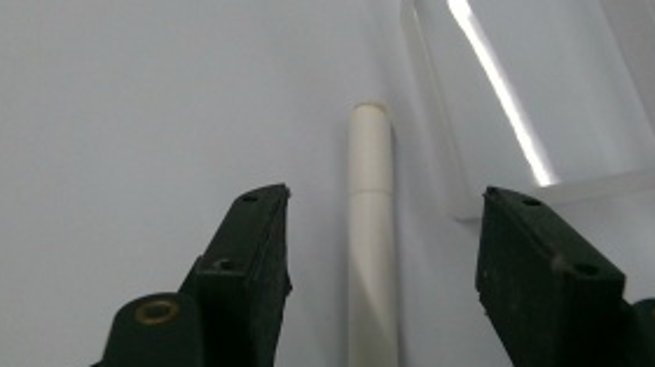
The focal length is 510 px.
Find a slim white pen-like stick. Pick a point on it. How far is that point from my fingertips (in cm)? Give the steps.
Where the fingertips would meet: at (374, 216), depth: about 11.2 cm
Slim white pen-like stick: at (373, 258), depth: about 13.9 cm
Ahead = object depth - fingertip depth = 13.9 - 11.2 = 2.7 cm
Right of the fingertips: about 0.2 cm
Down from the fingertips: about 1.3 cm
Distance = sqrt(ahead^2 + right^2 + down^2) = sqrt(2.7^2 + 0.2^2 + 1.3^2) = 3.0 cm
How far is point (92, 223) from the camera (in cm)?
15.3
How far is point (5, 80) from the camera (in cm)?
17.1
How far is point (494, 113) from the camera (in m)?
0.160
